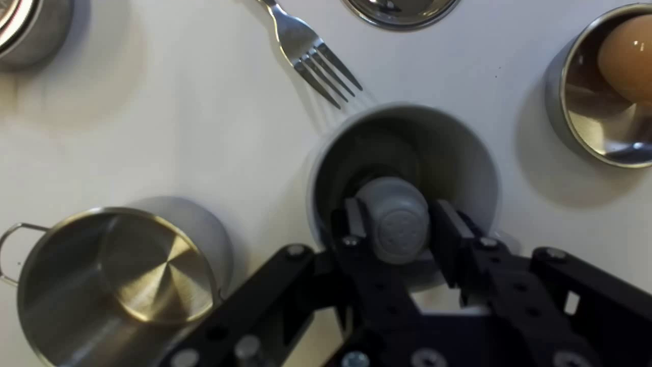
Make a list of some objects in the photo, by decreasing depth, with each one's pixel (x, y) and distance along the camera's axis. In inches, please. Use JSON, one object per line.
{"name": "metal pot", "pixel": [589, 116], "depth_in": 9.7}
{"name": "metal pot", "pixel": [103, 287], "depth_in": 9.5}
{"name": "metal fork", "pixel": [303, 48], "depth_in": 9.3}
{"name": "brown egg", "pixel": [625, 56], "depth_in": 8.7}

